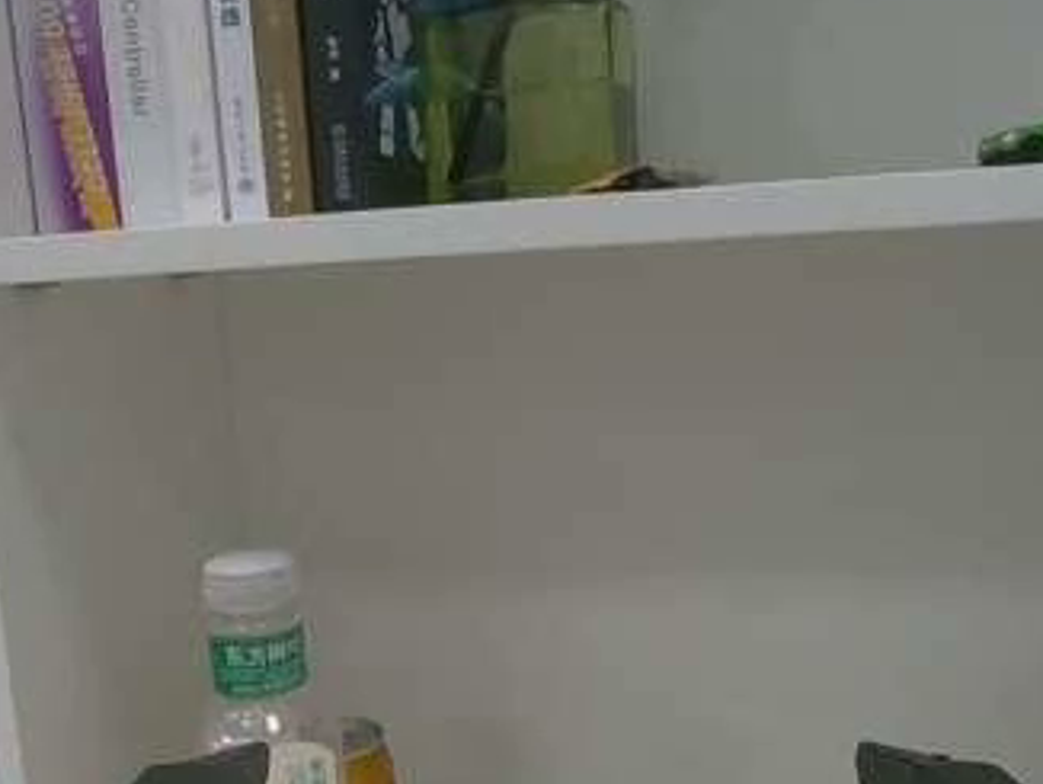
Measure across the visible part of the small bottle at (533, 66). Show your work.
Real size ≈ 9.3 cm
Edges: (427, 70), (635, 63)
Size in pixels = √((635 − 427)² + (70 − 63)²) = 208 px
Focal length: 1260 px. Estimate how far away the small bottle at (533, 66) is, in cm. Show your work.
Distance = focal length × real size ÷ size in pixels = 1260 × 9.3 ÷ 208 = 56.3 cm
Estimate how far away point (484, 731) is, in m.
0.754
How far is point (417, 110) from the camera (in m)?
0.557
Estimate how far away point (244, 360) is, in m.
0.747
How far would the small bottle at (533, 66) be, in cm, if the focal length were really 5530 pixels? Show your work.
Distance = focal length × real size ÷ size in pixels = 5530 × 9.3 ÷ 208 = 247.3 cm
